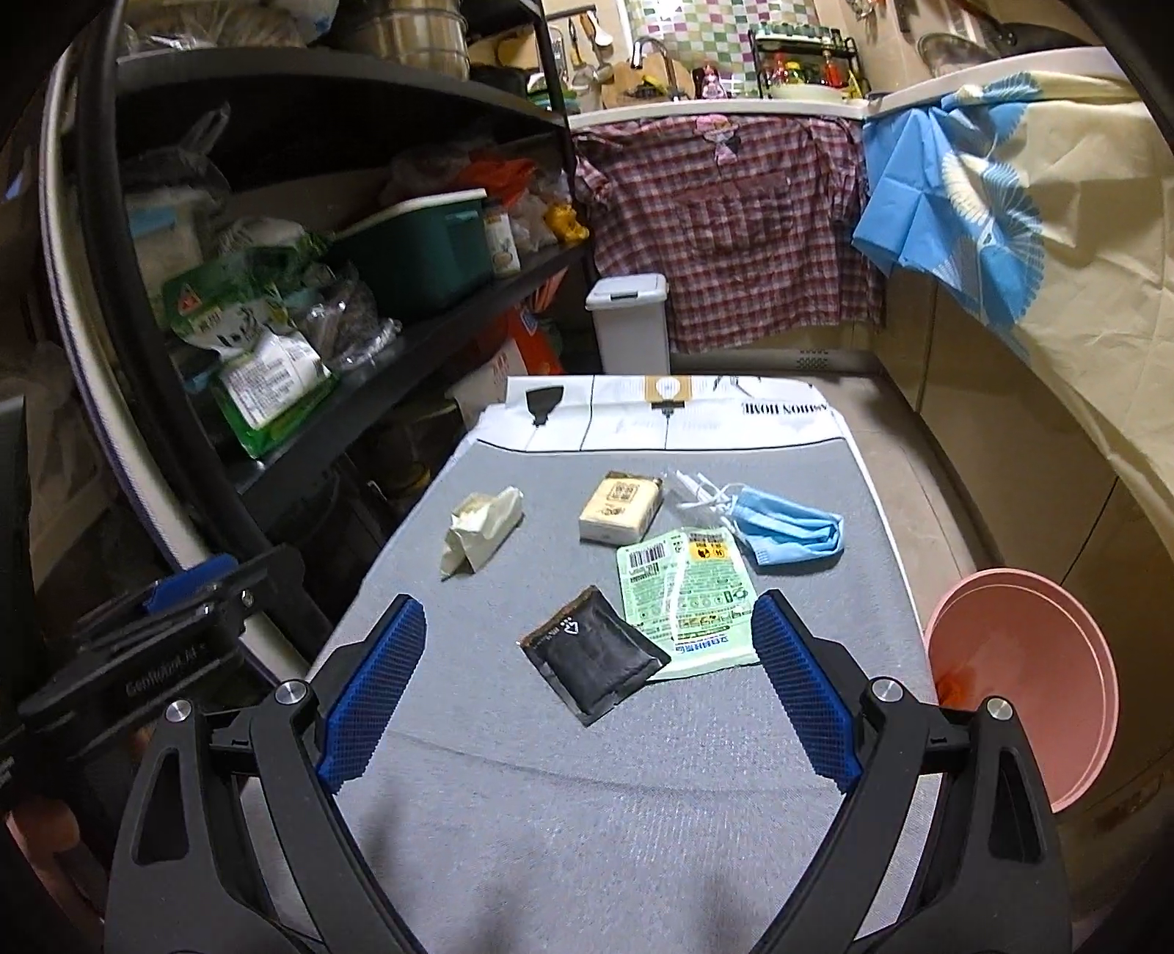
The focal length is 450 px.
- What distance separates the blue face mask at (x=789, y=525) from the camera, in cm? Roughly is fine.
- 33 centimeters.
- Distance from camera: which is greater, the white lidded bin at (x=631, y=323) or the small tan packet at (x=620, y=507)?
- The white lidded bin.
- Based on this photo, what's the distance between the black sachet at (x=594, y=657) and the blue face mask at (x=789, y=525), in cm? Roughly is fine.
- 18 centimeters.
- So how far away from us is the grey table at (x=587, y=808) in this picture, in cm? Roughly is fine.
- 20 centimeters.
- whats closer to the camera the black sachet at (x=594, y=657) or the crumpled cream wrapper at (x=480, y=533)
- The black sachet.
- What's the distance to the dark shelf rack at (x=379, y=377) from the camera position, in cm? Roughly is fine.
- 41 centimeters.
